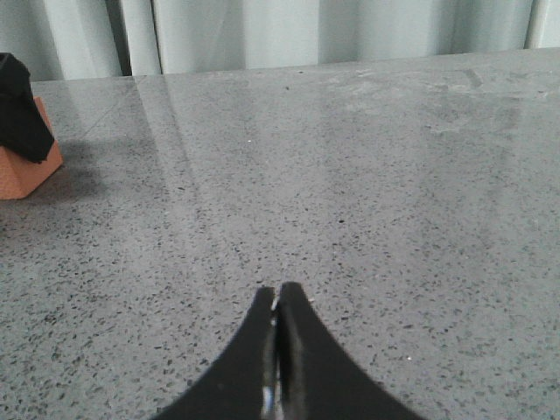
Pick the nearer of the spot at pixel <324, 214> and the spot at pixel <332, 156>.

The spot at pixel <324, 214>.

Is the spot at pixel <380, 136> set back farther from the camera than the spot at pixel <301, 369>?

Yes.

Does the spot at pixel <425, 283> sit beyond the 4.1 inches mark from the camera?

Yes.

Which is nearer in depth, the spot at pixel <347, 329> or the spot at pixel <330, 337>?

The spot at pixel <330, 337>.

